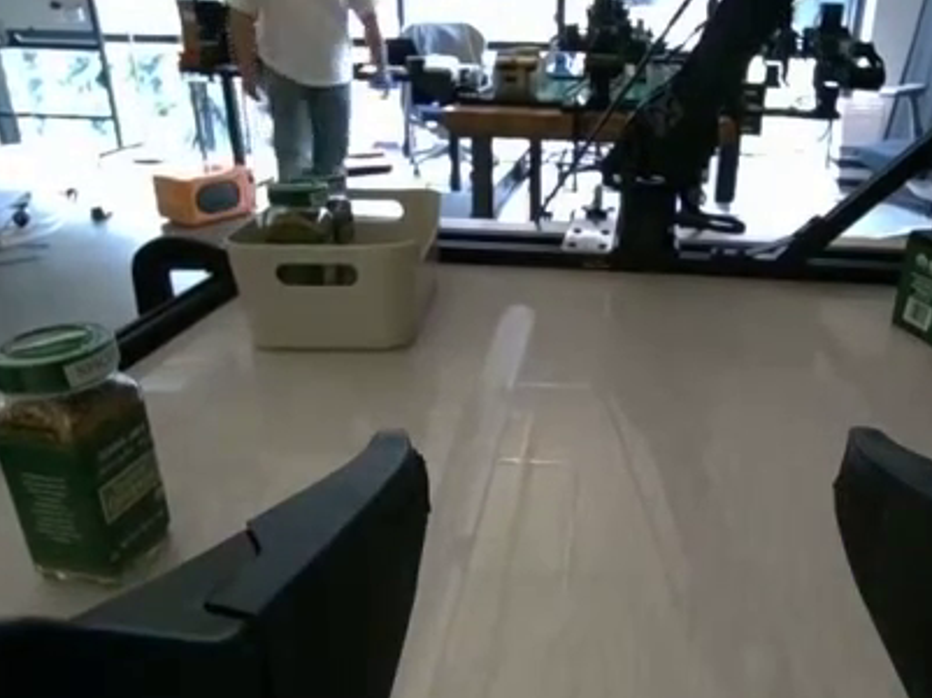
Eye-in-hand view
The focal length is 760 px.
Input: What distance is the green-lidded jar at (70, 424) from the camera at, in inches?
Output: 12 in
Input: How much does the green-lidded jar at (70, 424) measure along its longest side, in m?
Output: 0.11 m
